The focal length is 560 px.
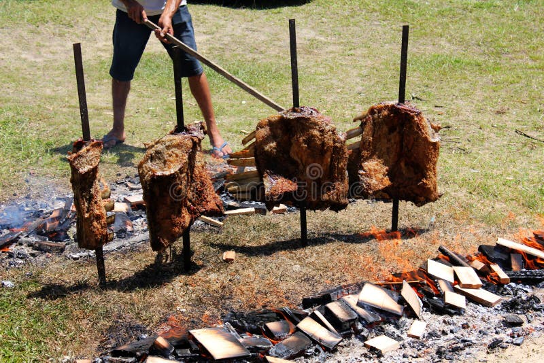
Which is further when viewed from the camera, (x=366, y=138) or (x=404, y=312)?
(x=366, y=138)

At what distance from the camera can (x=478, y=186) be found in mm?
6047

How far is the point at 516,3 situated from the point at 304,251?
11366mm

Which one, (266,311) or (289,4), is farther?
(289,4)

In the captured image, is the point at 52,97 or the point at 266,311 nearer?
the point at 266,311

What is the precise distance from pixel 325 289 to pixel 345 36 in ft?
29.0

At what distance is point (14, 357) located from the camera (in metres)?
3.41

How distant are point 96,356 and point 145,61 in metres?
7.76

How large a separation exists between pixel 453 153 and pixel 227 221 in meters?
3.25

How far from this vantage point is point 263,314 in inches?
154

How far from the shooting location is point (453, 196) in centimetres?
586

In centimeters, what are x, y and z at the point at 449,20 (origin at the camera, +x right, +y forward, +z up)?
(401, 1264, 366)

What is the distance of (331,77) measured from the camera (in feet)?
32.7

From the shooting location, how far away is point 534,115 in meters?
8.18

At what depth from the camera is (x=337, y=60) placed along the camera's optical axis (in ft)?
35.6

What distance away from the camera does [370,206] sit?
5699 millimetres

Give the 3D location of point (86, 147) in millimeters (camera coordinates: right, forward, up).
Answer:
(-1285, 3871, 238)

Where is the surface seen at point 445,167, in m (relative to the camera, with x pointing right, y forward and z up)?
(2.04, 6.57, 0.16)

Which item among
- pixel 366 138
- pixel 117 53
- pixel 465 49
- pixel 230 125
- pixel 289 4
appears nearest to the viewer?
pixel 366 138

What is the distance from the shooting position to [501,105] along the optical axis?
8.63m

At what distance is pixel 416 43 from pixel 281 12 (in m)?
3.37

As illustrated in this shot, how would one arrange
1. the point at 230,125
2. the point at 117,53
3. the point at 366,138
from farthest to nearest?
1. the point at 230,125
2. the point at 117,53
3. the point at 366,138

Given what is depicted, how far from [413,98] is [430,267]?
512 centimetres
